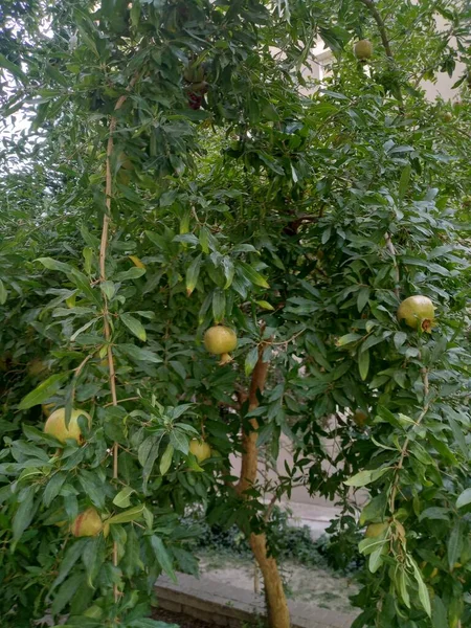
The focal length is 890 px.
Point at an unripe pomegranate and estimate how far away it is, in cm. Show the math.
Position in the image: (61, 425)
Endpoints: (44, 427), (90, 422)
Size in pixels = √((90 − 44)² + (427 − 422)²) = 46 px
Physical size ≈ 7.4 cm
Distance = focal length × physical size / size in pixels = 890 × 7.4 / 46 = 143.2 cm
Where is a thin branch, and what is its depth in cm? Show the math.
Position in the image: (104, 274)
Endpoints: (116, 601), (133, 77)
Size in pixels = √((133 − 116)² + (601 − 77)²) = 524 px
Physical size ≈ 91.9 cm
Distance = focal length × physical size / size in pixels = 890 × 91.9 / 524 = 156.1 cm
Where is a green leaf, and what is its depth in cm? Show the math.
Position in the image: (422, 588)
Endpoints: (411, 559), (429, 617)
Size in pixels = √((429 − 411)² + (617 − 559)²) = 61 px
Physical size ≈ 8.7 cm
Distance = focal length × physical size / size in pixels = 890 × 8.7 / 61 = 126.9 cm
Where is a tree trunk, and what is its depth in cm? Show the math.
Position in the image: (248, 483)
Endpoints: (261, 344), (273, 627)
Size in pixels = √((273 − 261)² + (627 − 344)²) = 283 px
Physical size ≈ 93.8 cm
Distance = focal length × physical size / size in pixels = 890 × 93.8 / 283 = 295.0 cm
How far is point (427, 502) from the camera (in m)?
1.493
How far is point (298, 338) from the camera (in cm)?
184.2
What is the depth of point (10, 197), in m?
2.496
